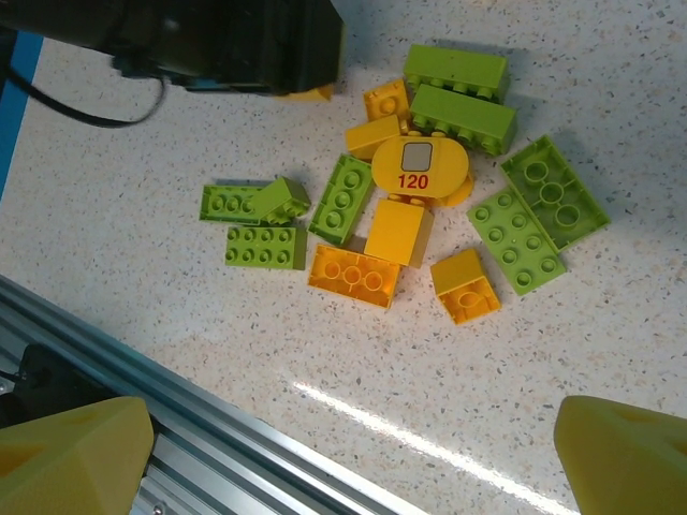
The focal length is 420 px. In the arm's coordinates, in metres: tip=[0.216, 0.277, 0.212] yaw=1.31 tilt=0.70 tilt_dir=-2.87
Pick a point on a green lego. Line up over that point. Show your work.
Green lego: at (501, 220)
Going straight down, the gripper lands at: (471, 349)
Offset right in the picture ≈ 0.024 m
Offset up in the picture ≈ 0.081 m
Picture right, in the arm's axes = (cos(yaw), sin(yaw)) = (cos(1.31), sin(1.31)) = (0.258, 0.966)
Picture up, in the arm's axes = (-sin(yaw), cos(yaw)) = (-0.966, 0.258)
Move = offset right × picture right + offset up × picture up = 0.024 × (0.258, 0.966) + 0.081 × (-0.966, 0.258) = (-0.072, 0.044) m
Target = tip + move = (0.216, 0.277) + (-0.072, 0.044) = (0.144, 0.321) m
Distance to move = √((-0.072)² + 0.044²) = 0.084 m
Lined up before the move (within 0.02 m)? 0.084 ≥ 0.02, so no
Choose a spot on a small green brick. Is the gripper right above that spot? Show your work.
Small green brick: at (253, 247)
Going straight down, the gripper lands at: (471, 349)
Offset right in the picture ≈ -0.157 m
Offset up in the picture ≈ 0.076 m
Picture right, in the arm's axes = (cos(yaw), sin(yaw)) = (cos(1.31), sin(1.31)) = (0.258, 0.966)
Picture up, in the arm's axes = (-sin(yaw), cos(yaw)) = (-0.966, 0.258)
Move = offset right × picture right + offset up × picture up = -0.157 × (0.258, 0.966) + 0.076 × (-0.966, 0.258) = (-0.114, -0.132) m
Target = tip + move = (0.216, 0.277) + (-0.114, -0.132) = (0.102, 0.145) m
Distance to move = √((-0.114)² + (-0.132)²) = 0.174 m
Lined up (within 0.02 m)? 0.174 ≥ 0.02, so no
